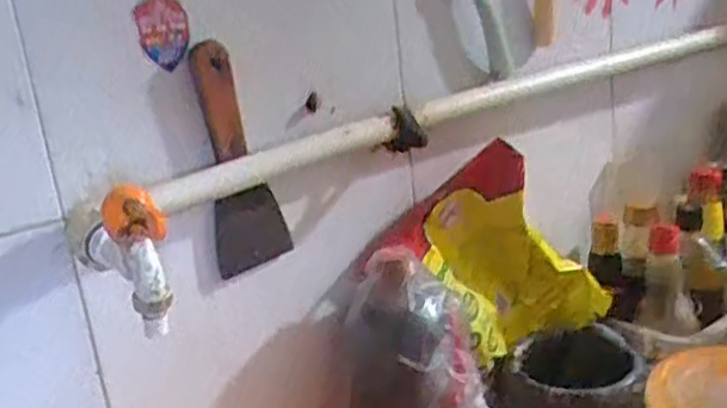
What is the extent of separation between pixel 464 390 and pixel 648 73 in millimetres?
417

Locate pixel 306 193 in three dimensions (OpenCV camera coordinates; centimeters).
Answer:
(-4.9, -0.9, 65.9)

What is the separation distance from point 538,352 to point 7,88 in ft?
1.776

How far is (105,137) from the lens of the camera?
1.871ft

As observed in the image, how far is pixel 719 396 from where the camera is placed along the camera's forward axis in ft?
2.094

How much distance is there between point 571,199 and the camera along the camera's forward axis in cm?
101.1

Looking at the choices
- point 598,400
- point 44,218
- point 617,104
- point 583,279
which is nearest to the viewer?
point 44,218

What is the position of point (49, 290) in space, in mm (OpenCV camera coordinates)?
(-229, 63, 560)

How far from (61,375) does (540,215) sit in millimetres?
681

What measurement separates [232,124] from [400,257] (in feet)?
0.589

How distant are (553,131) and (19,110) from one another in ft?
1.753

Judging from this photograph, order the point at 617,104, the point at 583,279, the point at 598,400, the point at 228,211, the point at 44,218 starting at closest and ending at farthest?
the point at 44,218 → the point at 228,211 → the point at 598,400 → the point at 583,279 → the point at 617,104

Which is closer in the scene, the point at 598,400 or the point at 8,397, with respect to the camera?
the point at 8,397

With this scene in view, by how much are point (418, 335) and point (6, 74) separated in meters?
0.375

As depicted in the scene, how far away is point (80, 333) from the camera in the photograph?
0.579 m

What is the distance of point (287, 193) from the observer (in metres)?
0.651

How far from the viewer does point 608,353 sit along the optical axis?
0.768 m

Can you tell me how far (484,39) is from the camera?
2.372 feet

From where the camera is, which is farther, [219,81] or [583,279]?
[583,279]

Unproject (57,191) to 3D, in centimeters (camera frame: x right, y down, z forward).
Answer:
(-22.1, -0.9, 55.5)

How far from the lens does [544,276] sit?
78.3 cm

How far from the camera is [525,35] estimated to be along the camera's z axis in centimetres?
81.8

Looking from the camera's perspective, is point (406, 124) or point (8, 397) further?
point (406, 124)
